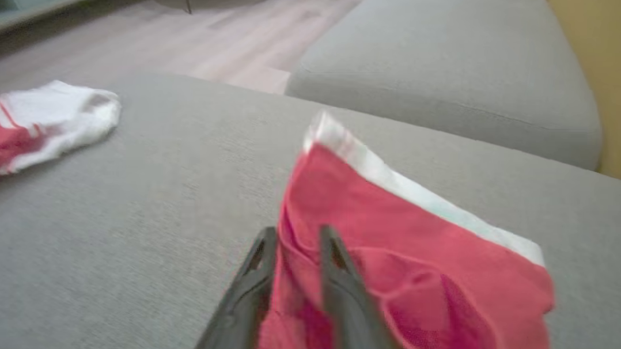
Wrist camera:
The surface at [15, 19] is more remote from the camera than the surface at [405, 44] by 77 centimeters.
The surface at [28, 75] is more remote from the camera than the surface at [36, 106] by 91 centimeters.
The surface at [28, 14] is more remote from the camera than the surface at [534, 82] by 89 centimeters.
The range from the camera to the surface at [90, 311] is 18 centimeters.
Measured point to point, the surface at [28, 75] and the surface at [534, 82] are 188 centimeters apart.
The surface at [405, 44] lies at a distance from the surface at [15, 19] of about 196 centimeters.
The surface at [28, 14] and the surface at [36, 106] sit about 175 centimeters from each other.
